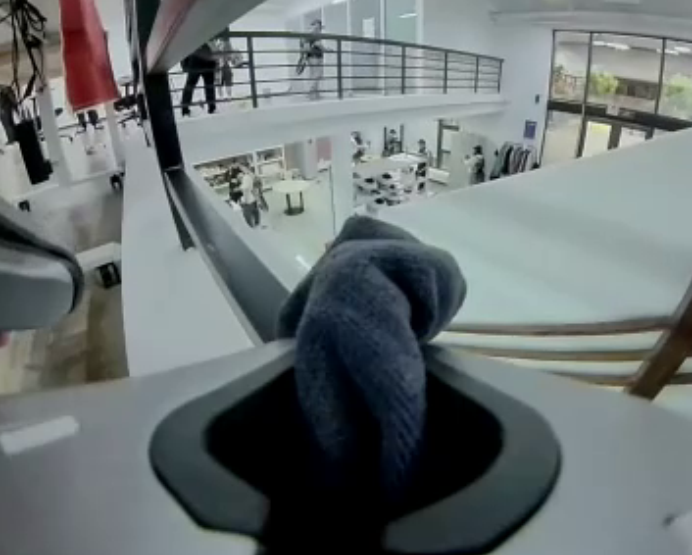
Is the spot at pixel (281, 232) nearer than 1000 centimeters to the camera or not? Yep
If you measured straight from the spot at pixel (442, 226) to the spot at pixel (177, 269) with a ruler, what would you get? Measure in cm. About 172.9 centimeters
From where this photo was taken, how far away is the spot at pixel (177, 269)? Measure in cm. About 49.0 centimeters
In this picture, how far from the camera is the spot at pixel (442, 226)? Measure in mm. About 1908 millimeters
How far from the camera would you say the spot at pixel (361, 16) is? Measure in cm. About 450.5 centimeters
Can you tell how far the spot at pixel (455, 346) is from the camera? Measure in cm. About 223.0 centimeters
